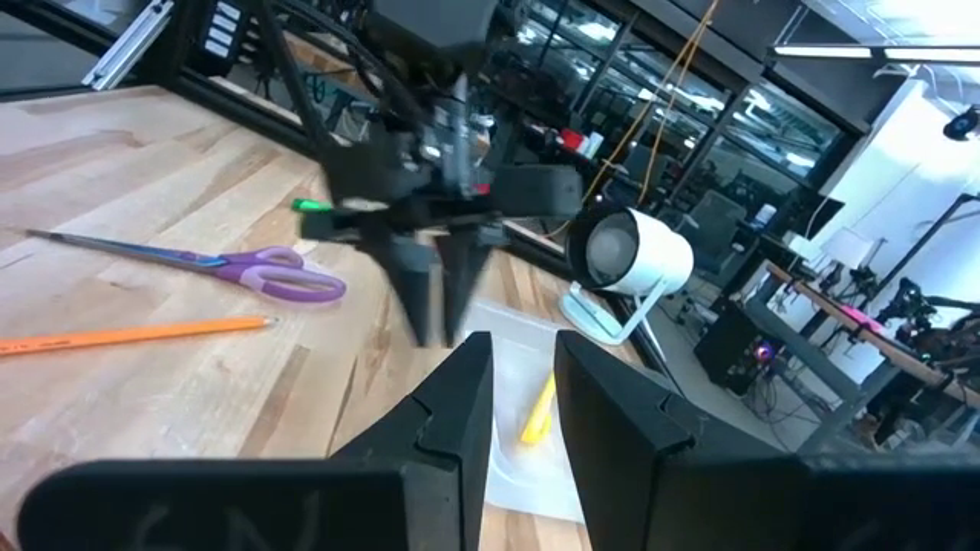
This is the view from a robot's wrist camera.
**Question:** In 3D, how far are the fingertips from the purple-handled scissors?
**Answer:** Approximately 34.7 cm.

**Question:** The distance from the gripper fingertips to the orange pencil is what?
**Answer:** Approximately 28.4 cm.

